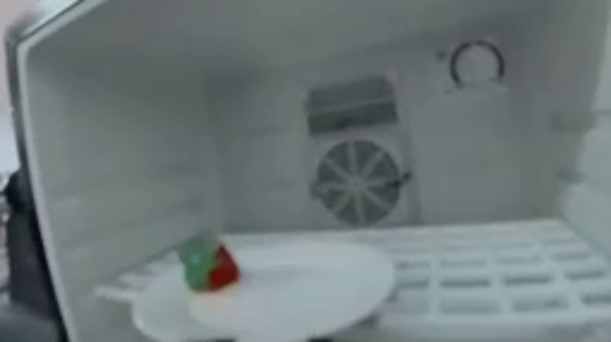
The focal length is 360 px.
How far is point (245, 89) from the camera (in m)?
0.39
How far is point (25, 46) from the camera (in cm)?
22.7
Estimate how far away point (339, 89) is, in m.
0.34
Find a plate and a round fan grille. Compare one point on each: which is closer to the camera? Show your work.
Plate: at (298, 290), depth ≈ 19.6 cm
Round fan grille: at (358, 182), depth ≈ 33.4 cm
Depths: 19.6 < 33.4
Closer to the camera: plate
